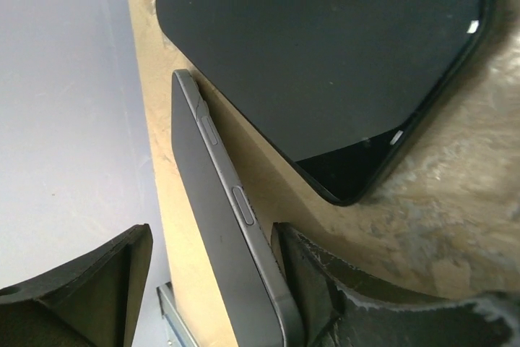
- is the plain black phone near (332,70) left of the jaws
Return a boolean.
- false
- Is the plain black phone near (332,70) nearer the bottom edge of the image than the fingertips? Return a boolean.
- false
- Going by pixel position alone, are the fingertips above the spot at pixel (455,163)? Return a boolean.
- false
